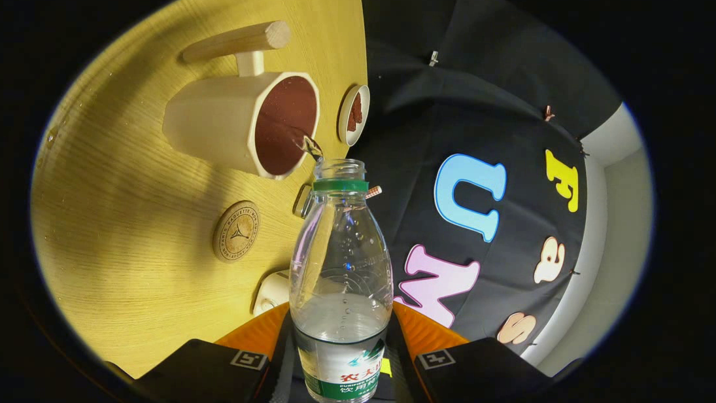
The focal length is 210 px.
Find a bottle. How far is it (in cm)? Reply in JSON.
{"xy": [340, 283], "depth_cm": 9.8}
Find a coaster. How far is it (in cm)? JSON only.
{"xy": [235, 231], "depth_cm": 24.8}
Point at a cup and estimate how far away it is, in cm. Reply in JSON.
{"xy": [239, 123], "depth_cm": 9.3}
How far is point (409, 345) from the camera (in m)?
0.081
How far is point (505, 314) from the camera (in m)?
0.596
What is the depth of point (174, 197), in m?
0.150
